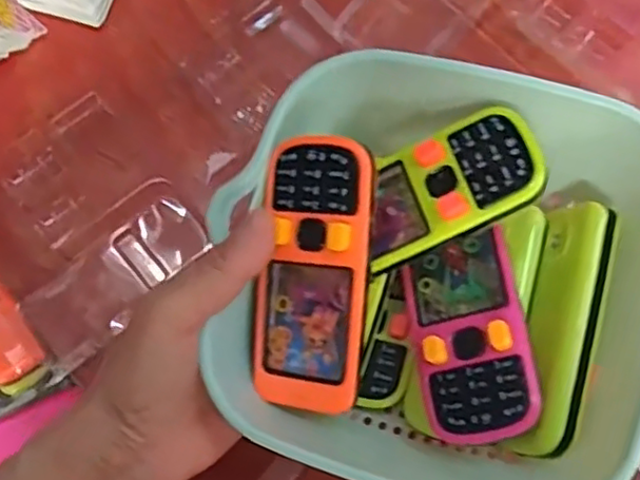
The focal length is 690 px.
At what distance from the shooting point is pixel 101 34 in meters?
0.41

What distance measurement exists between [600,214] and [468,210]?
0.195ft

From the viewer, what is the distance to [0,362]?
1.718 ft

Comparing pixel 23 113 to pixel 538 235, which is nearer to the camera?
pixel 538 235

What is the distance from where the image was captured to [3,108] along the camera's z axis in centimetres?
39.6

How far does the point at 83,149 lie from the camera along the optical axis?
1.263ft

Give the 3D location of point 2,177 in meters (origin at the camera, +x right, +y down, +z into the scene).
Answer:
(-0.174, -0.034, 0.382)

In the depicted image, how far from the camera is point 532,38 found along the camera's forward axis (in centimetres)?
40.9

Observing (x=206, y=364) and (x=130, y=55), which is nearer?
(x=206, y=364)

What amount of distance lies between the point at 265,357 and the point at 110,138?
0.18 meters

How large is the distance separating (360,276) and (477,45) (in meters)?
0.21

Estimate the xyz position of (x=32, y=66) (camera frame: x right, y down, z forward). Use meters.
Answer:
(-0.166, -0.100, 0.405)

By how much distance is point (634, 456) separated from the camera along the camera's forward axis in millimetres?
230

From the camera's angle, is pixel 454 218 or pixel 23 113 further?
pixel 23 113

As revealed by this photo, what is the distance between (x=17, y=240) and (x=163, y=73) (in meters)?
0.12

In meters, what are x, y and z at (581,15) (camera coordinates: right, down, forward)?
(0.149, -0.128, 0.405)

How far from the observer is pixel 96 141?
388 millimetres

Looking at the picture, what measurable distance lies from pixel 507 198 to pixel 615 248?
55 millimetres

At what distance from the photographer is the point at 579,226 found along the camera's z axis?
0.28 meters

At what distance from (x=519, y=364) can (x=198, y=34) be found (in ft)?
0.87

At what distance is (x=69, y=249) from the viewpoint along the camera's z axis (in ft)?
1.21

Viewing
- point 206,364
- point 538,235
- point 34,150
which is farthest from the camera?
point 34,150

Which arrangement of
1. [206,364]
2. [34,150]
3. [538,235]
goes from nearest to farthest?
1. [206,364]
2. [538,235]
3. [34,150]
